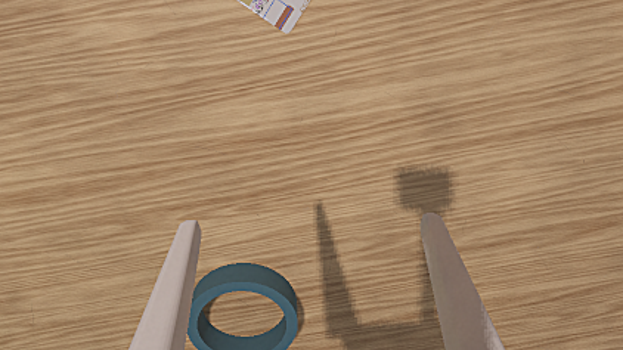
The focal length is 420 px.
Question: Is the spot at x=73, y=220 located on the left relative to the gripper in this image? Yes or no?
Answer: Yes.

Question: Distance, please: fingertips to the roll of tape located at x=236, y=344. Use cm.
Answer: 30.6

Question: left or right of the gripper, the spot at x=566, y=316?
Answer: right

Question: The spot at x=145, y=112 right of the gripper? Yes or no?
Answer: No.

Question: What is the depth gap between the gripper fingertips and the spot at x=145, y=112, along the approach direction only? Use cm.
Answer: 15.6

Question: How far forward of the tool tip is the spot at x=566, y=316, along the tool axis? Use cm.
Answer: 7.8

